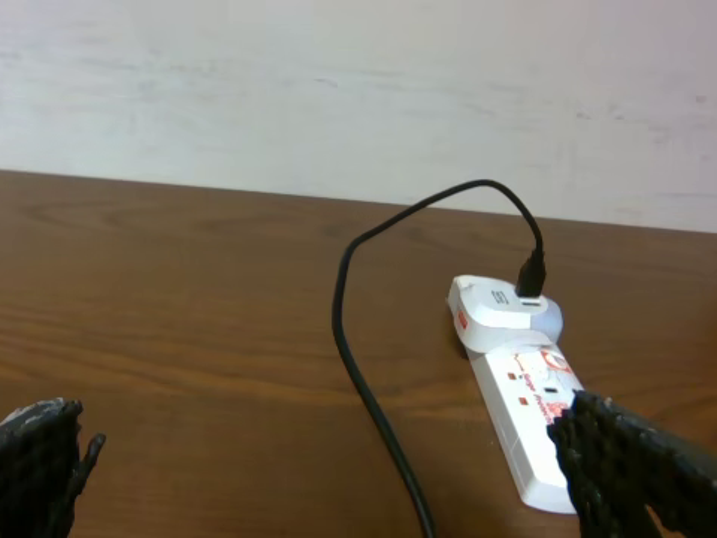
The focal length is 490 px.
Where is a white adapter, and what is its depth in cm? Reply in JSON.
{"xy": [508, 326], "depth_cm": 32.9}
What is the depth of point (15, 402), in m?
0.30
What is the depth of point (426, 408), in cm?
32.4
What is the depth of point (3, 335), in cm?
35.3
